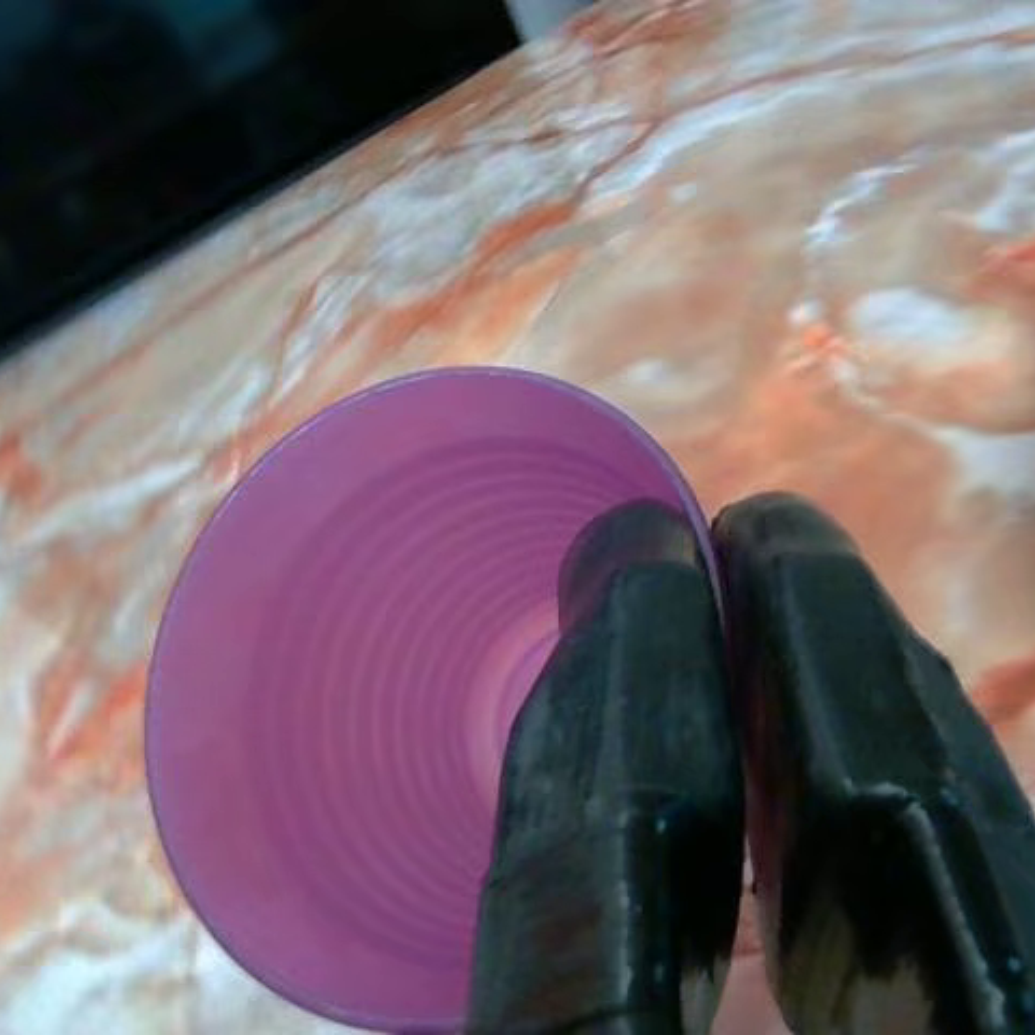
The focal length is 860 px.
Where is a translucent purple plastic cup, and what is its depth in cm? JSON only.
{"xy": [356, 637], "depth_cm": 14.5}
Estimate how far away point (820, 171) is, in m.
0.39
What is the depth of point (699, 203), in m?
0.41
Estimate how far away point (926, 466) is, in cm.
24.4
